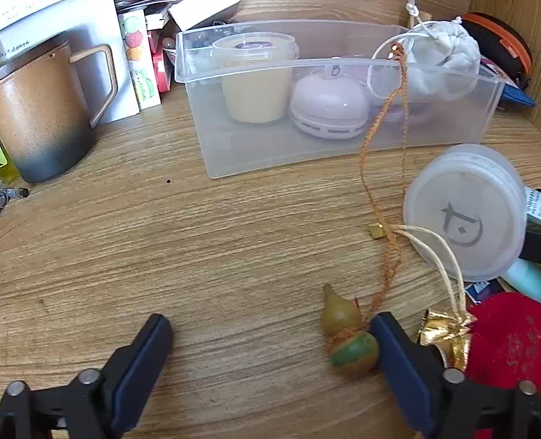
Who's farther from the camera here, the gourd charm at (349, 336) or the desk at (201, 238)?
the desk
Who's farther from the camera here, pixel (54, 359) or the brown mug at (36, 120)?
the brown mug at (36, 120)
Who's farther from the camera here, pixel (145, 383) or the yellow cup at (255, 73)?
the yellow cup at (255, 73)
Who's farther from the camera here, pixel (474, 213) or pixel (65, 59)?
pixel (65, 59)
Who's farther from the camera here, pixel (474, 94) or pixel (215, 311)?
pixel (474, 94)
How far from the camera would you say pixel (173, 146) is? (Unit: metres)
about 0.214 metres
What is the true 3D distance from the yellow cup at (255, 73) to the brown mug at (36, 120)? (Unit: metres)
about 0.169 metres
